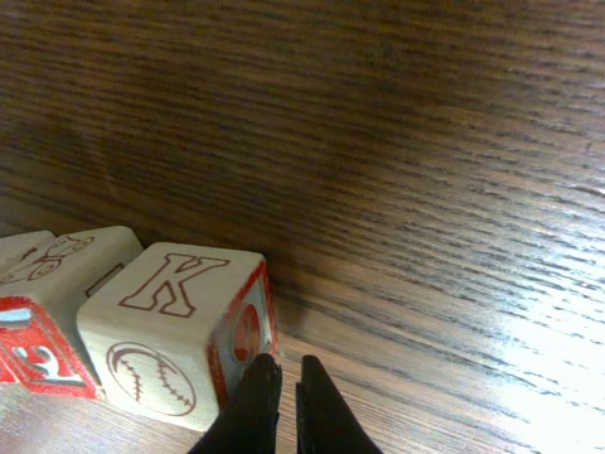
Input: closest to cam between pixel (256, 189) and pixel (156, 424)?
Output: Pixel (256, 189) is the nearer one.
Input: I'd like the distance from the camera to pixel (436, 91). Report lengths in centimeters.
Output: I'd estimate 6.7cm.
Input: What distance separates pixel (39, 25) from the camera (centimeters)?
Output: About 8.4cm from the camera.
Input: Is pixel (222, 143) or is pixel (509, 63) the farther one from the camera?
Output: Pixel (222, 143) is farther.
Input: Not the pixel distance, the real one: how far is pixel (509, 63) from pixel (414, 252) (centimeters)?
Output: Around 3.7cm, point to point.
